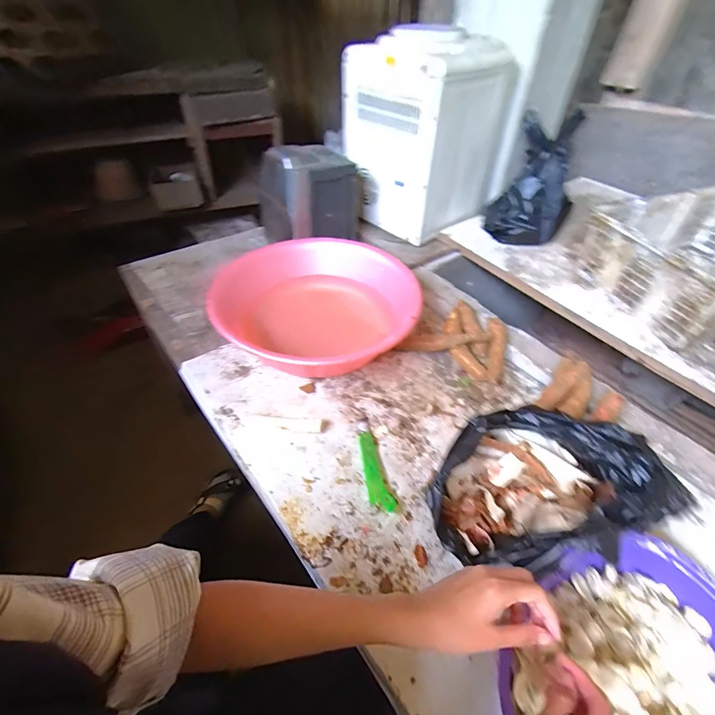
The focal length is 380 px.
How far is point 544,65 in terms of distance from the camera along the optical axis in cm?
94.5

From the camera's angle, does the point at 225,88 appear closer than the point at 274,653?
No

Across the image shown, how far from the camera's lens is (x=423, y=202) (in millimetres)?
974

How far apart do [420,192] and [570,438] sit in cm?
71.6

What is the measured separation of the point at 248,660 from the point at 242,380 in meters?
0.49

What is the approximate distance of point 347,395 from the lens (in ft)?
2.36

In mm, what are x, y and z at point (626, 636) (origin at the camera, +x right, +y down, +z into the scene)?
(298, 309, 415)

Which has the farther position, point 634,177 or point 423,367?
point 634,177

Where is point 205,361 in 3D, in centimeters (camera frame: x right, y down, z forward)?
(-31.6, 0.9, 77.7)

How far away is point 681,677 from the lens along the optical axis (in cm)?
40.5

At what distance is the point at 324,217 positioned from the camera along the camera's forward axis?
97.4cm

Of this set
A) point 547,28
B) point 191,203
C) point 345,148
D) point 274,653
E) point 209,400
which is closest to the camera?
point 274,653

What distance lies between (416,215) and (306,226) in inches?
11.47

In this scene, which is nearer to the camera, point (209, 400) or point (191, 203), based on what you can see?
point (209, 400)

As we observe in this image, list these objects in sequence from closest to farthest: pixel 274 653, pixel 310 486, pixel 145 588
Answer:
1. pixel 145 588
2. pixel 274 653
3. pixel 310 486

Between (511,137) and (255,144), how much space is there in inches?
57.69

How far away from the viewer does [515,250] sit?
1026 millimetres

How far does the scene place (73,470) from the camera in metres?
1.27

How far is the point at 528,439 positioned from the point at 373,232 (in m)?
0.77

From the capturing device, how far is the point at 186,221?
2.21 meters

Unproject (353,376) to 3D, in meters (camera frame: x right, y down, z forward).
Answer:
(-0.008, 0.039, 0.750)

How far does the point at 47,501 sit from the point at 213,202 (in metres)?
1.62

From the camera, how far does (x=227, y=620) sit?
0.33m
